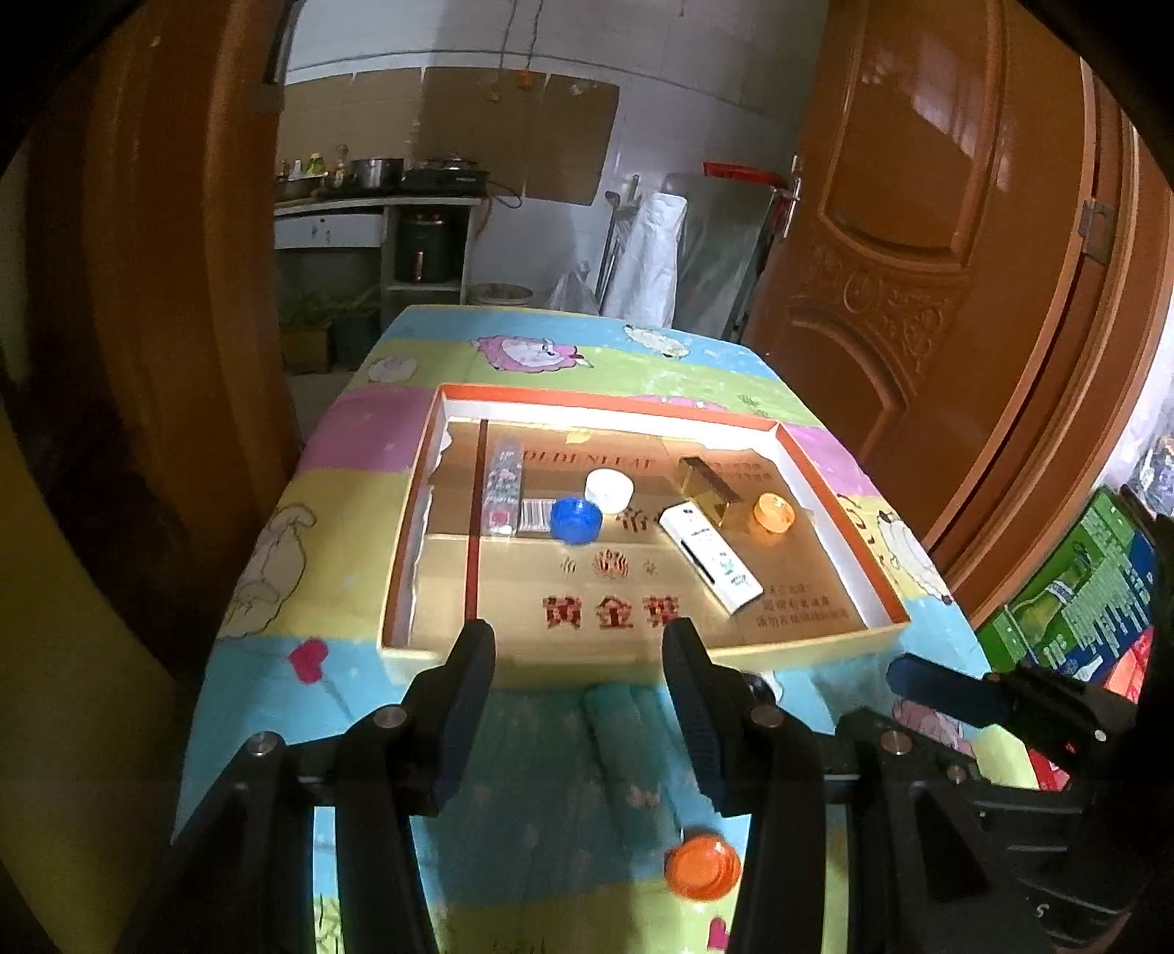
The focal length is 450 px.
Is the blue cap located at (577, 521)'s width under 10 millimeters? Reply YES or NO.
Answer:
NO.
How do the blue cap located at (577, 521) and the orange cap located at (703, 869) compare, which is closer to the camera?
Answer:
The orange cap is closer to the camera.
